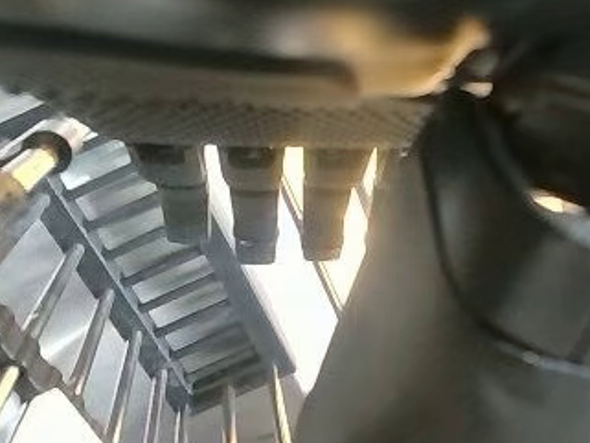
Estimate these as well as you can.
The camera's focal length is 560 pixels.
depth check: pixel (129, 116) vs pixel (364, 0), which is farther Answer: Looks like pixel (129, 116).
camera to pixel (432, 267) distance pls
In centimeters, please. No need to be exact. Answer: That's 5 centimeters.
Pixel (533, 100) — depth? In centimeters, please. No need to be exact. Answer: The depth is 5 centimeters.
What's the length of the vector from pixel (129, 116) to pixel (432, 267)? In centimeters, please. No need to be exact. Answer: That's roughly 5 centimeters.
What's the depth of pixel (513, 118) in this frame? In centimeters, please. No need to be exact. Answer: Pixel (513, 118) sits about 5 centimeters away.
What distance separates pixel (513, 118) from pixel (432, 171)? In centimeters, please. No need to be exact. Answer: Around 1 centimeter.
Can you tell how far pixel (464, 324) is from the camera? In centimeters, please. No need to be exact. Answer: 5 centimeters from the camera.
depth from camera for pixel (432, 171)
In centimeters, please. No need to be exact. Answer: Roughly 5 centimeters from the viewpoint.
